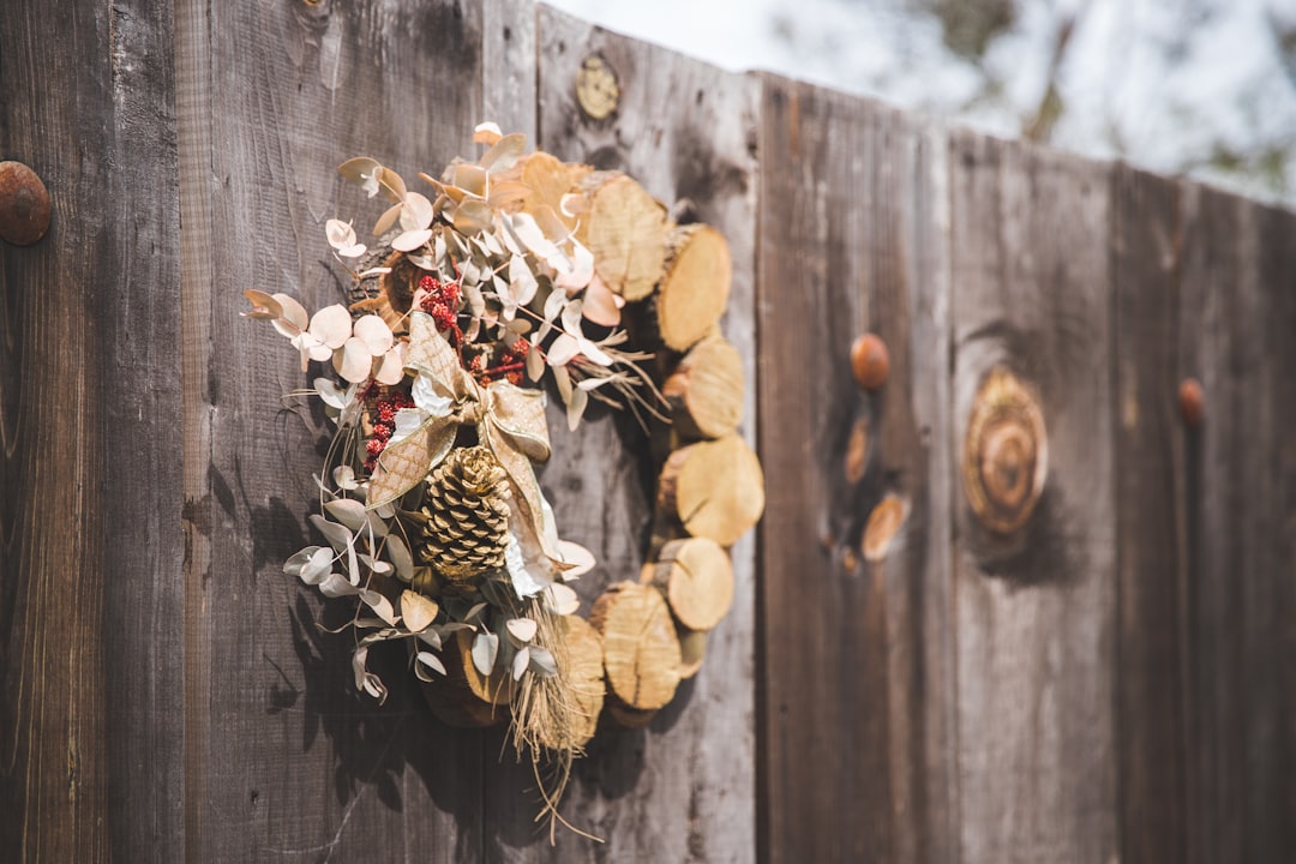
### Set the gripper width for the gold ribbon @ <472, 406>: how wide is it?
88 millimetres

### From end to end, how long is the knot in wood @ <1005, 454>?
107 millimetres

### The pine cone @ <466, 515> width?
38 millimetres

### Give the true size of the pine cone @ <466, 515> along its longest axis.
61 millimetres

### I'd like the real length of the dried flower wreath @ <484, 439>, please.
341 millimetres

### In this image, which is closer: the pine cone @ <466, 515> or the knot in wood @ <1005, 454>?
the pine cone

